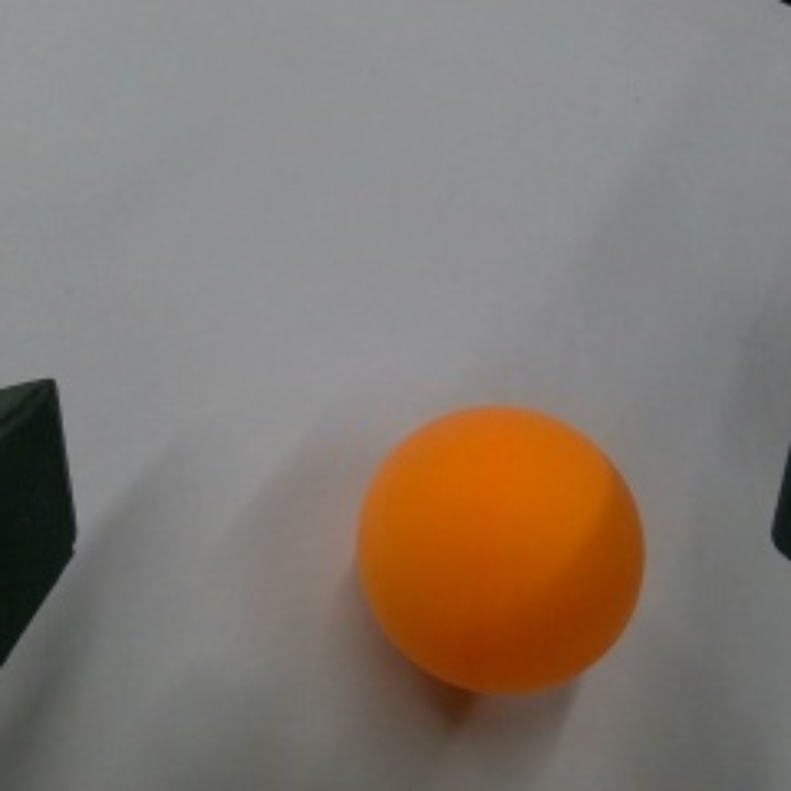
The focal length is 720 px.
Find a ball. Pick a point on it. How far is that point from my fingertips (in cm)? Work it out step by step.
Where the fingertips would meet: at (409, 408), depth ≈ 11.2 cm
Ball: at (502, 548), depth ≈ 8.7 cm
Forward = object depth - fingertip depth = 8.7 - 11.2 = -2.5 cm
Right of the fingertips ≈ 0.9 cm
Down from the fingertips ≈ 1.7 cm
Distance = sqrt(forward^2 + right^2 + down^2) = sqrt((-2.5)^2 + 0.9^2 + 1.7^2) = 3.2 cm
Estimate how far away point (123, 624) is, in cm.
10.6
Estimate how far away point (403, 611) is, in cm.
9.3
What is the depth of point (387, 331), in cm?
14.6
